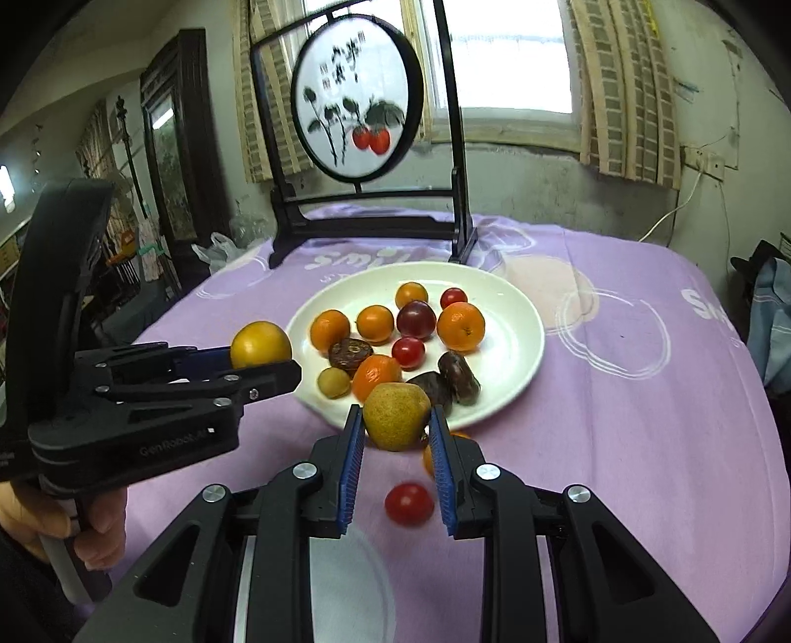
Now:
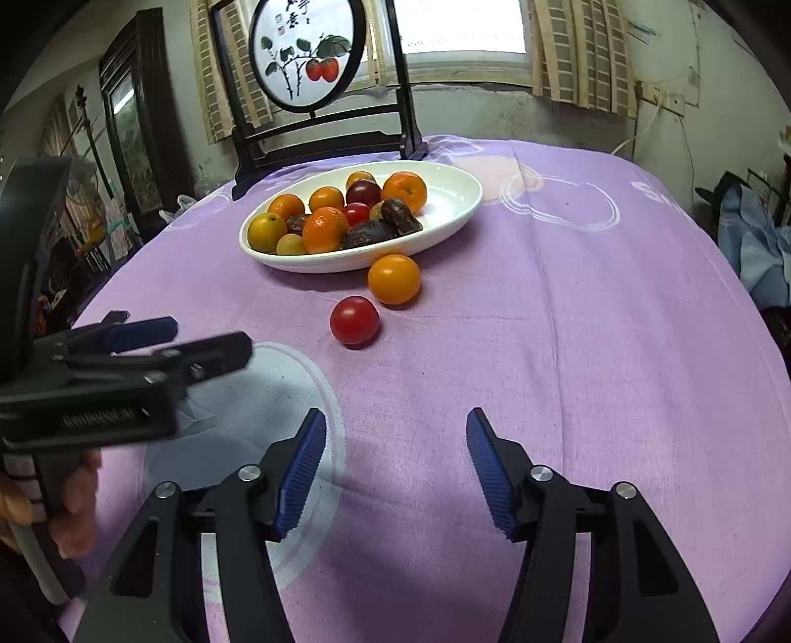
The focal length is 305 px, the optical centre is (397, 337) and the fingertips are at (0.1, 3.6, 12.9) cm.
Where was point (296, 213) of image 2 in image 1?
[343, 338]
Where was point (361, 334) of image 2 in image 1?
[415, 520]
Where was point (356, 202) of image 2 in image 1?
[409, 333]
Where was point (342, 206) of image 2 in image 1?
[393, 336]
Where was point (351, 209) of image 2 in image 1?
[405, 346]
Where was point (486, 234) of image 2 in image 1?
[542, 385]
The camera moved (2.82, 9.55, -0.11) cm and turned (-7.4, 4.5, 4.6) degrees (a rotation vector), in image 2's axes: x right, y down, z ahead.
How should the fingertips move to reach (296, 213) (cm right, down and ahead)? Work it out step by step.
Same point in image 1: (343, 338)
Lens distortion: too large to triangulate
Depth ≈ 29.2 cm
Right of the camera ≈ -10.6 cm
Down from the camera ≈ -13.1 cm
Offset = (right, down, depth) - fingertips = (-10.6, -13.1, 29.2) - (0.1, 3.6, 12.9) = (-10.7, -16.7, 16.3) cm
Between the fingers? no
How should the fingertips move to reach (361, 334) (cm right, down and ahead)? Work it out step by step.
Same point in image 1: (415, 520)
Lens distortion: too large to triangulate
Depth ≈ 18.7 cm
Right of the camera = (x - centre x) · depth / focal length = (361 - 397) · 18.7 / 305 = -2.2 cm
Down from the camera = (y - centre y) · depth / focal length = (334 - 337) · 18.7 / 305 = -0.2 cm
Offset = (right, down, depth) - fingertips = (-2.2, -0.2, 18.7) - (0.1, 3.6, 12.9) = (-2.3, -3.8, 5.8) cm
Between the fingers? no
